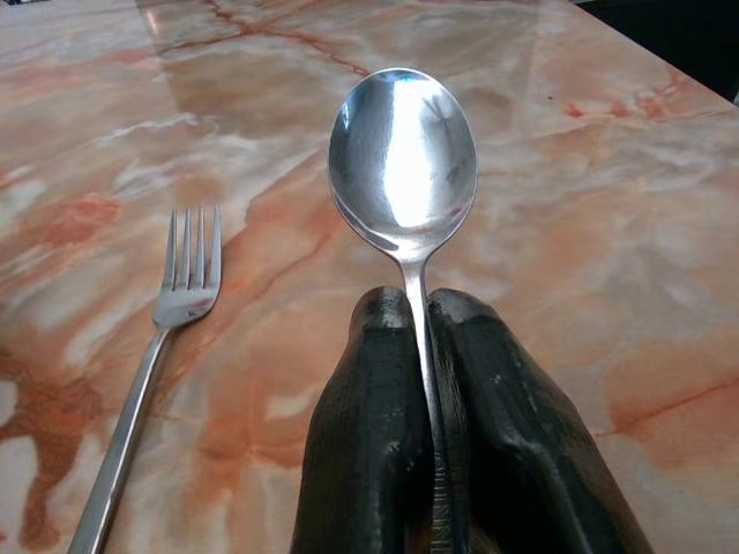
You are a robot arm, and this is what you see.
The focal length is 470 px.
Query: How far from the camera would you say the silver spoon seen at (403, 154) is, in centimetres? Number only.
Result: 13
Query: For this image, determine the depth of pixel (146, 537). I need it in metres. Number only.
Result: 0.11
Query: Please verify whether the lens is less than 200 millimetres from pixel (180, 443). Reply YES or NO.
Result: YES
